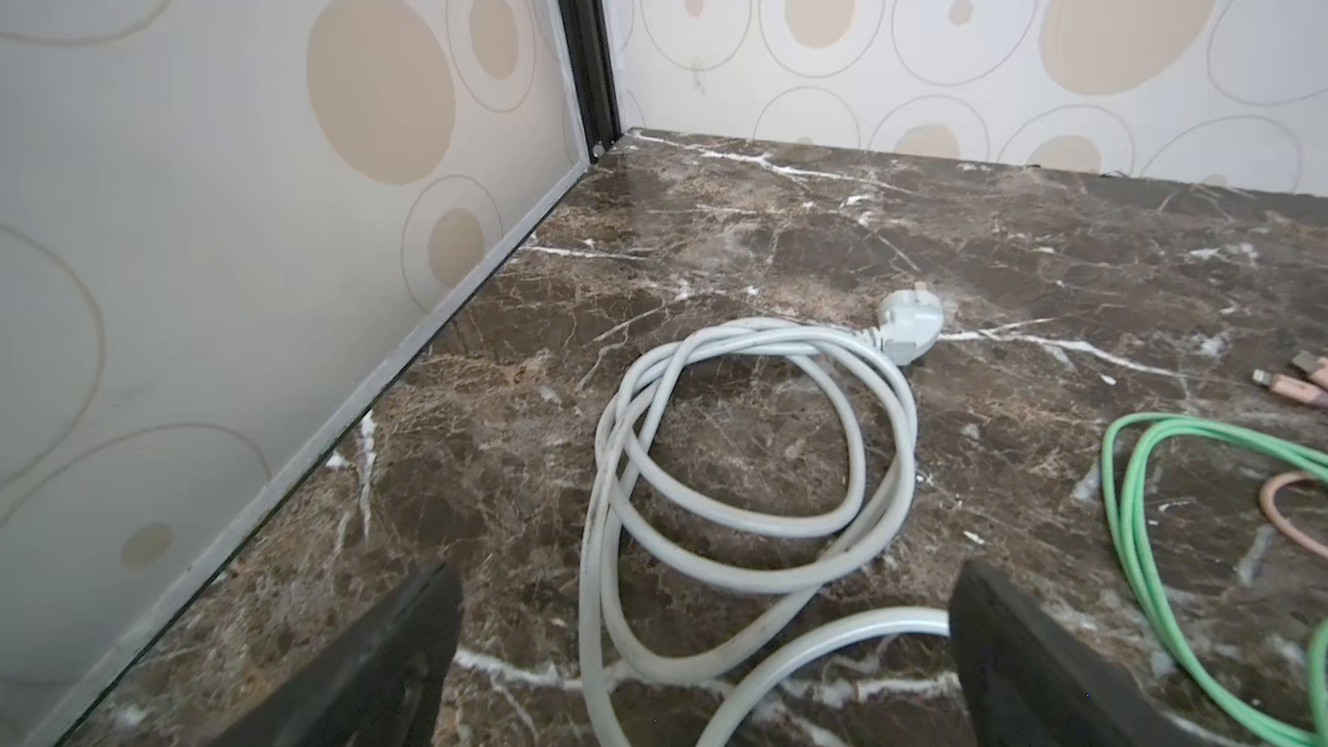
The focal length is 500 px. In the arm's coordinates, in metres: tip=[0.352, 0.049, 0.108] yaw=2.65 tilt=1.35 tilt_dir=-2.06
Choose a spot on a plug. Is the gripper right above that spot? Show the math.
Plug: at (909, 312)
Where the gripper would land: (707, 735)
Error right in the picture: about 0.107 m
Error up in the picture: about 0.152 m
Picture right, in the arm's axes = (cos(yaw), sin(yaw)) = (cos(2.65), sin(2.65)) = (-0.882, 0.472)
Picture up, in the arm's axes = (-sin(yaw), cos(yaw)) = (-0.472, -0.882)
Move = error right * picture right + error up * picture up = 0.107 * (-0.882, 0.472) + 0.152 * (-0.472, -0.882) = (-0.166, -0.084) m
Goal = tip + move = (0.352, 0.049) + (-0.166, -0.084) = (0.186, -0.035) m
Distance to move = sqrt((-0.166)^2 + (-0.084)^2) = 0.186 m
Lined up (within 0.02 m)? 0.186 >= 0.02, so no
